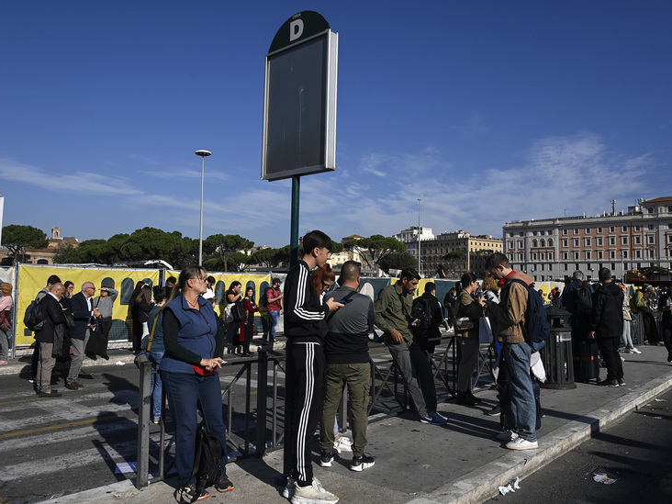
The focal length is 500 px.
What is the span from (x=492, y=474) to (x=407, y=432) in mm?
1469

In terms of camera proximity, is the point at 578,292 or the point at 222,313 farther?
the point at 222,313

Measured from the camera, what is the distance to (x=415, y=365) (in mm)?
6217

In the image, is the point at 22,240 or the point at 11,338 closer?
the point at 11,338

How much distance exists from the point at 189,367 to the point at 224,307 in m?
11.2

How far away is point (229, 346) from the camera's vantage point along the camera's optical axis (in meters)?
14.3

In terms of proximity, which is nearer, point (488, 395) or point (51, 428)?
point (51, 428)

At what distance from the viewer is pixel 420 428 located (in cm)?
582

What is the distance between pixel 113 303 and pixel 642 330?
15.2 meters

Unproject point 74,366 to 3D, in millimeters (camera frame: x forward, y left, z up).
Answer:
(8968, 4619, -2032)

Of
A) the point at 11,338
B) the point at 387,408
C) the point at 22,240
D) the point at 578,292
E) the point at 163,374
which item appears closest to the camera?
the point at 163,374

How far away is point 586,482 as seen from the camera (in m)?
4.45

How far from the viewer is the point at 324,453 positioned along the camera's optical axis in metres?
4.46

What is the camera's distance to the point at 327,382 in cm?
431

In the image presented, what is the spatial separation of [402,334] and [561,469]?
2171 mm

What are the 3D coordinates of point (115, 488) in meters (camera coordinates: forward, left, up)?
(3.88, 1.69, -1.82)

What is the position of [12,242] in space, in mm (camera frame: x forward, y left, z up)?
(74285, 47248, 1339)

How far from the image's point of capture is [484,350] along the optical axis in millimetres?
8448

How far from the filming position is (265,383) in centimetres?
472

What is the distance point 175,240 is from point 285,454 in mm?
70940

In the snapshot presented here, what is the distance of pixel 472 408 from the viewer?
22.6ft

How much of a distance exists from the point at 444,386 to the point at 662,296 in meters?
6.85

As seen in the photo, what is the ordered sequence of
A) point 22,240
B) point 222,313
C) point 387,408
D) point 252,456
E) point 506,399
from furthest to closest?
point 22,240
point 222,313
point 387,408
point 506,399
point 252,456
